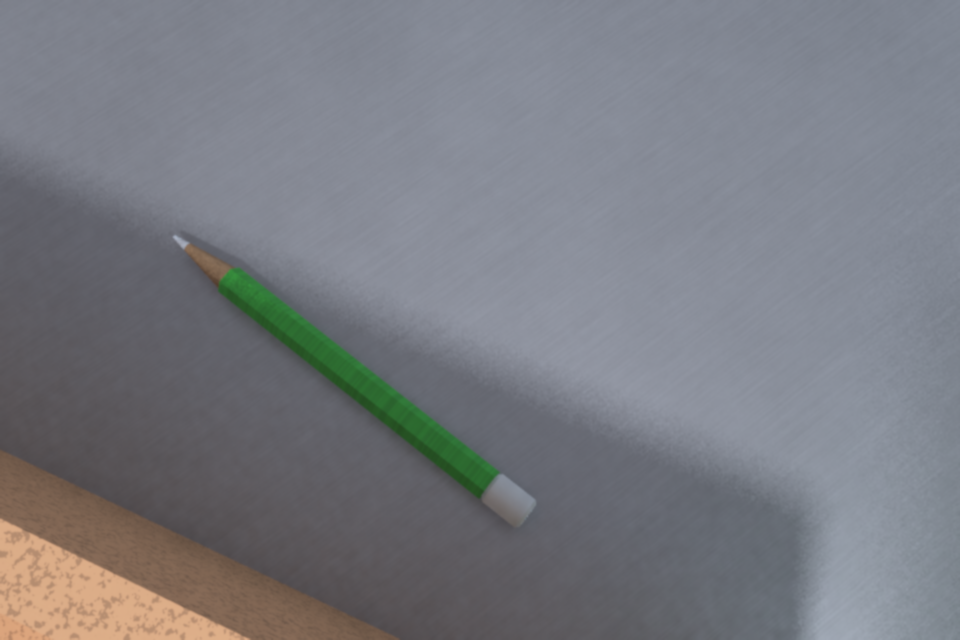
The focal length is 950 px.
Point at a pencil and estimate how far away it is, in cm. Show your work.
Pixel: (366, 388)
Edge pixels: (174, 235), (527, 515)
Apparent size = √((527 - 174)² + (515 - 235)²) = 451 px
Physical size ≈ 13.9 cm
Depth = focal length × physical size / apparent size = 950 × 13.9 / 451 = 29.3 cm
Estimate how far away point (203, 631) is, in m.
0.156
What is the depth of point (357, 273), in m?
0.299
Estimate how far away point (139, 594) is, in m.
0.158
